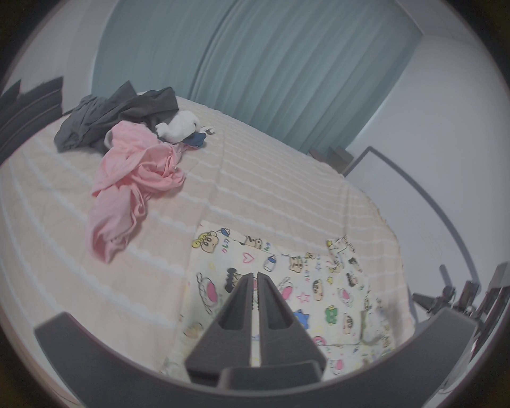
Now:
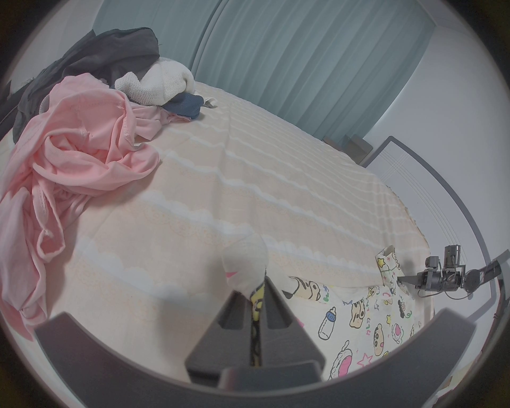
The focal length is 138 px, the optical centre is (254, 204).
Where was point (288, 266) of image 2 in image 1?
[249, 229]
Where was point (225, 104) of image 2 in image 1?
[221, 129]
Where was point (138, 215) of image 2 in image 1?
[179, 202]
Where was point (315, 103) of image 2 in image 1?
[301, 120]
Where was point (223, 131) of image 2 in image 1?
[219, 155]
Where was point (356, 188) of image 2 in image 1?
[326, 193]
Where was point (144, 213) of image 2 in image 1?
[181, 201]
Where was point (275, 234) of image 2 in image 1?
[243, 214]
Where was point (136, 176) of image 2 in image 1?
[176, 185]
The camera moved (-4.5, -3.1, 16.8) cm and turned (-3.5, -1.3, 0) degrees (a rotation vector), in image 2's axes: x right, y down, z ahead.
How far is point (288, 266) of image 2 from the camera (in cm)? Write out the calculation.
Same point in image 1: (249, 229)
Lens distortion: small
With the camera's turn undone = (249, 229) rotated by (3.5, 1.3, 0) degrees = (252, 220)
Parallax in y = 220 - 266 = -46 px
Pixels from centre = 220 - 204 = 16 px
Depth = (focal length * move down - pixels from centre * move ahead) / parallax = (138 * (-3.1) - 16 * 16.8) / (-46) = (-427.8 - 268.8) / (-46) = -696.6 / (-46) = 15.1 cm
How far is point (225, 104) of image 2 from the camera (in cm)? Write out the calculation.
Same point in image 1: (221, 129)
Lens distortion: too large to triangulate
Depth by eye ~ 49.2 cm
